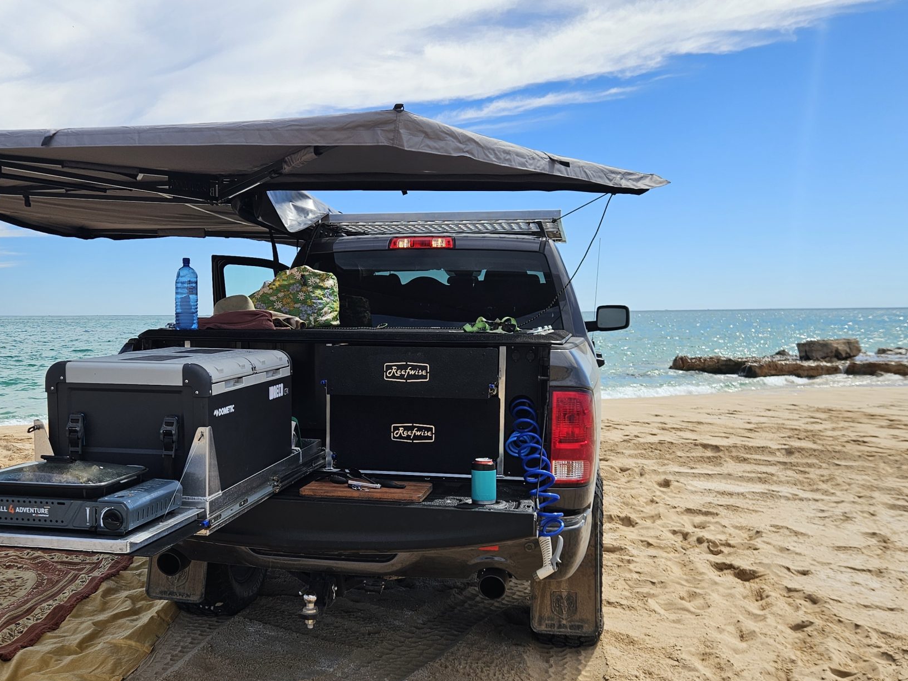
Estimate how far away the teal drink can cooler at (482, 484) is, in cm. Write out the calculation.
Edges: (484, 457), (483, 504)
Actual size ~ 18.0 cm
Size in pixels = sqrt((484 - 483)**2 + (504 - 457)**2) = 47 px
Focal length ~ 780 px
Distance = focal length * actual size / size in pixels = 780 * 18.0 / 47 = 298.7 cm
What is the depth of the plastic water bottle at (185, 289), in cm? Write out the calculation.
Edges: (187, 257), (185, 329)
Actual size ~ 35.7 cm
Size in pixels = sqrt((187 - 185)**2 + (329 - 257)**2) = 72 px
Distance = focal length * actual size / size in pixels = 780 * 35.7 / 72 = 386.8 cm
